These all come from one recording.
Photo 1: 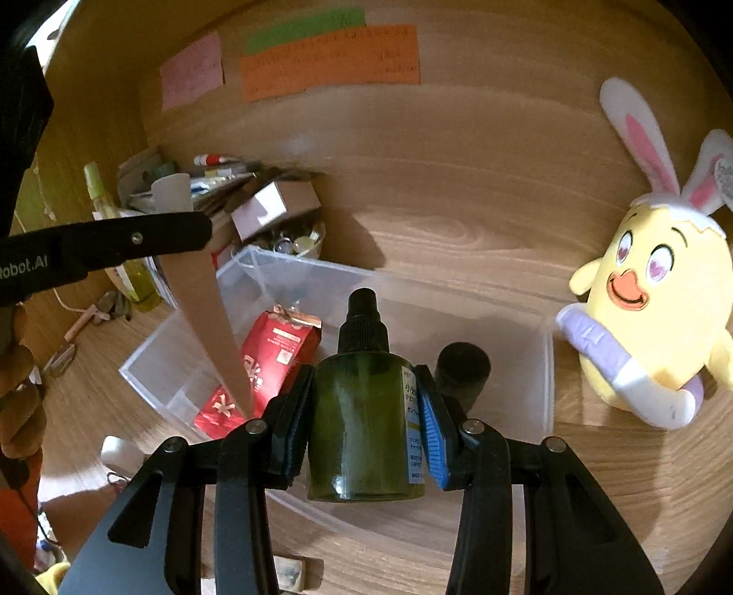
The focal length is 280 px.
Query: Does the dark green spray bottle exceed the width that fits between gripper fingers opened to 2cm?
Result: Yes
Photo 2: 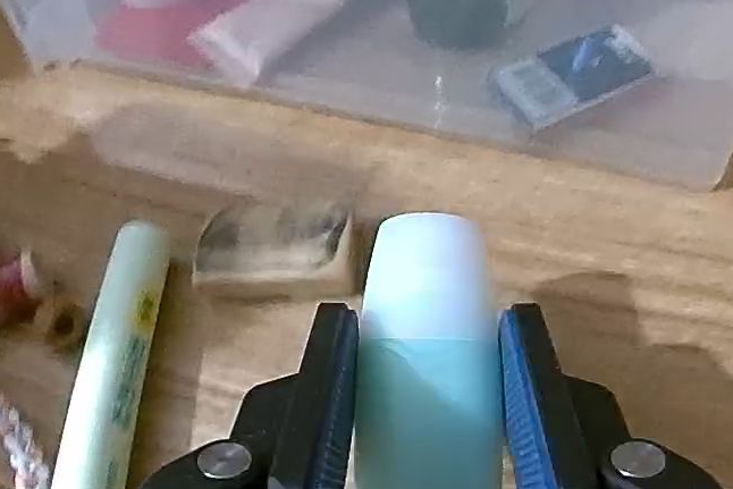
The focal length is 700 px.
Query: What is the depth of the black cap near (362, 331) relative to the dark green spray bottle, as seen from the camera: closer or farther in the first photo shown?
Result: Farther
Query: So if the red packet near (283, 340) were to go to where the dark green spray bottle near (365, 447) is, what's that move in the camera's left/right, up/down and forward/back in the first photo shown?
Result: Right: 6.4cm, down: 1.3cm, back: 14.8cm
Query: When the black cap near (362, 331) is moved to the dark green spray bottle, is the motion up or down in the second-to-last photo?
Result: Down
